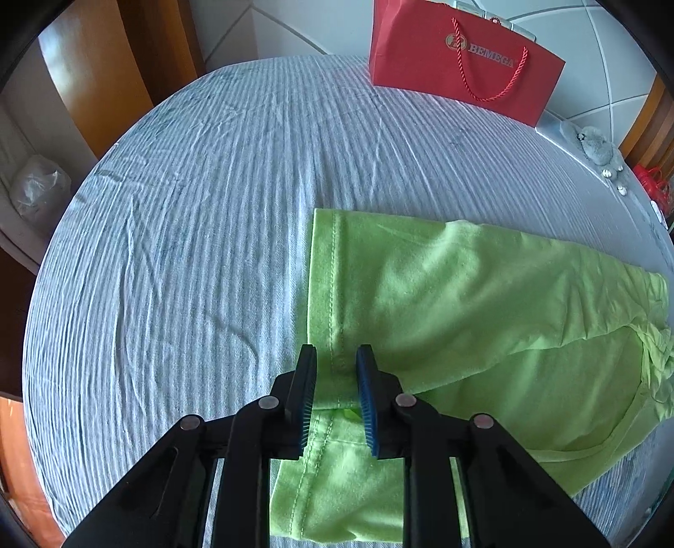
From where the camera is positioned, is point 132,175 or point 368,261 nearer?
point 368,261

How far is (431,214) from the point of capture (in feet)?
0.58

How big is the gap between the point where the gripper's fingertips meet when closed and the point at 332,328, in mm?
14

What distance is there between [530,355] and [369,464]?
119 mm

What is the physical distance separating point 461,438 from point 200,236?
0.624 feet

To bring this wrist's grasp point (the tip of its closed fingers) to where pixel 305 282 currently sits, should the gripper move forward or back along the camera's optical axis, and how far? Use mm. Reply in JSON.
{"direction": "forward", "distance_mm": 21}

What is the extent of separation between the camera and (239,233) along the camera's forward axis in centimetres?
16.9

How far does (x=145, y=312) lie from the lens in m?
0.14

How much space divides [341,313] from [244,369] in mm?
62

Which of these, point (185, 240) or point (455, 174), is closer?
point (185, 240)

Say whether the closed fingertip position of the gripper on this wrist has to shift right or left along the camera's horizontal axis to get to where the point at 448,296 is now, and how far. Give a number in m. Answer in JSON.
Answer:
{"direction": "right", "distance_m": 0.066}

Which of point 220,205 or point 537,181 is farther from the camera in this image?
point 537,181

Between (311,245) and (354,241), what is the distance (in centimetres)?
2.8

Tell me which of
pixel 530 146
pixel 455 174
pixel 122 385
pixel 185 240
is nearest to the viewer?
pixel 122 385

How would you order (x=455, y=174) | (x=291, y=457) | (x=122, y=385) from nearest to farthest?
(x=291, y=457) < (x=122, y=385) < (x=455, y=174)

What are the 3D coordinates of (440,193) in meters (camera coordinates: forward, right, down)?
(0.185, 0.086, -0.075)

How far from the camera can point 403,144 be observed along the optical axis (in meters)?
0.21

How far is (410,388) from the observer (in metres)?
0.12

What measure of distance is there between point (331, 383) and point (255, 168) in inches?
6.97

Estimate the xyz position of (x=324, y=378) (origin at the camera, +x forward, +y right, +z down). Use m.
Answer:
(0.119, -0.004, 0.043)

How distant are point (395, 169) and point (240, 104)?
0.717 ft

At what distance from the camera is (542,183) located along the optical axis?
0.20 m

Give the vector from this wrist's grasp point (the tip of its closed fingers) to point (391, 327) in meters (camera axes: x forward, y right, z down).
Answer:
(0.003, 0.030, -0.014)

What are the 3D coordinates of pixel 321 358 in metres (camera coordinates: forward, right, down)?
(0.125, -0.006, 0.035)

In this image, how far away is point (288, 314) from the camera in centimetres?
14.4

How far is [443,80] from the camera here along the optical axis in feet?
0.78

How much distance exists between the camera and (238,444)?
5.7cm
